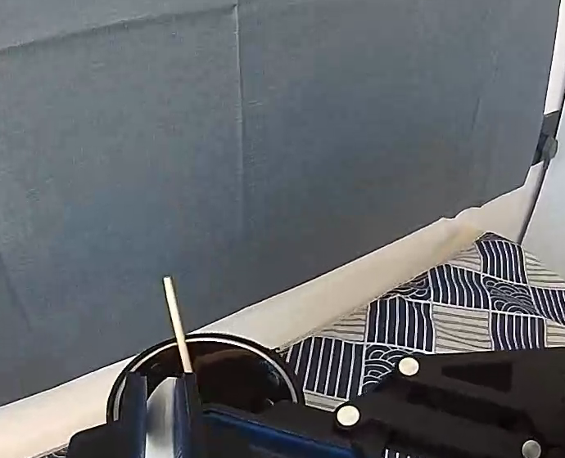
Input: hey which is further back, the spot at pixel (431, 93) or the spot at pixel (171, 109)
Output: spot at pixel (431, 93)
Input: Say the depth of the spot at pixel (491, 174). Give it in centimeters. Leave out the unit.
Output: 70.7
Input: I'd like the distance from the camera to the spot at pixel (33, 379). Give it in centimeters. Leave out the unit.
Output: 39.3
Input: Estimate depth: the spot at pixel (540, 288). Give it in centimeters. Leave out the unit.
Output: 59.9
